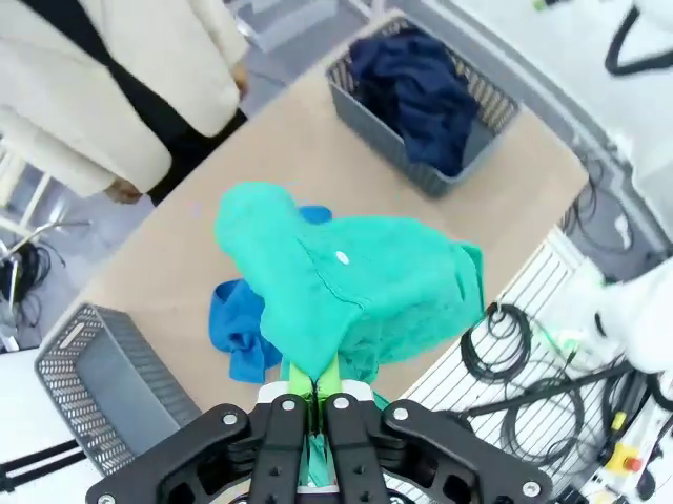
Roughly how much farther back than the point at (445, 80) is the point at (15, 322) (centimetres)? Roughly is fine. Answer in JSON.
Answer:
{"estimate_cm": 102}
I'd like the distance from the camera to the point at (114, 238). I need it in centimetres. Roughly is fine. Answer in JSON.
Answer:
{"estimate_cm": 170}
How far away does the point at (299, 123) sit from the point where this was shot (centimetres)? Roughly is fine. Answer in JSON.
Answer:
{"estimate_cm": 74}
